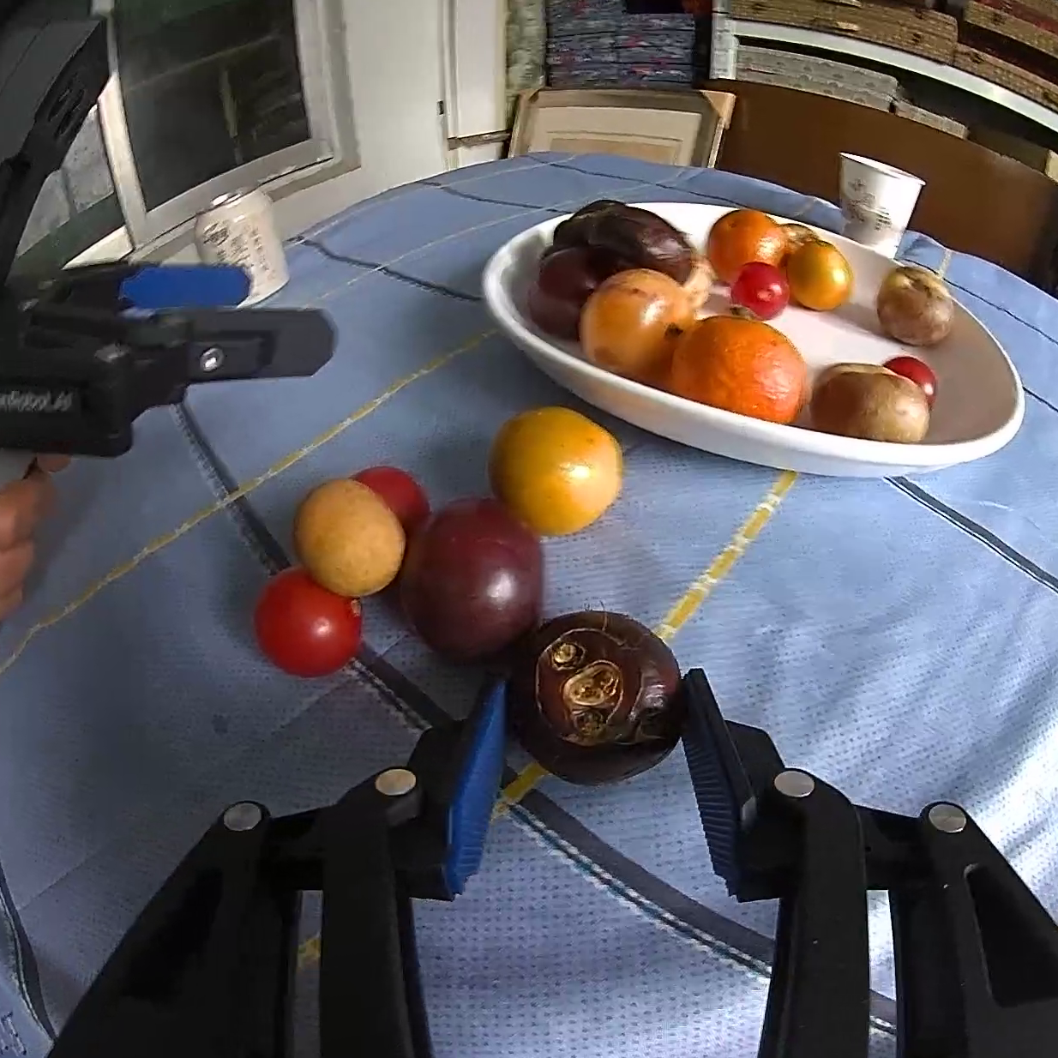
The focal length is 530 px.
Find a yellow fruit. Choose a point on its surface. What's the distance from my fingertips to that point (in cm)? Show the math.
Where the fingertips would meet: pixel (602, 696), depth: about 12.9 cm
Yellow fruit: pixel (556, 469), depth: about 13.9 cm
Ahead = object depth - fingertip depth = 13.9 - 12.9 = 1.0 cm
Right of the fingertips: about -1.2 cm
Down from the fingertips: about -5.8 cm
Straight-line distance = sqrt(ahead^2 + right^2 + down^2) = sqrt(1.0^2 + (-1.2)^2 + (-5.8)^2) = 6.0 cm
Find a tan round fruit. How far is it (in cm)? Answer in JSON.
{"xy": [346, 535], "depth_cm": 11.0}
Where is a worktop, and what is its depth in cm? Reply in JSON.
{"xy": [892, 634], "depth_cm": 14.0}
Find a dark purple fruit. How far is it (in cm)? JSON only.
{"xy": [471, 576], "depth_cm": 11.8}
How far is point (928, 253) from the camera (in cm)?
37.3
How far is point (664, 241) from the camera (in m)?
0.169
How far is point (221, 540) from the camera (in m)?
0.161
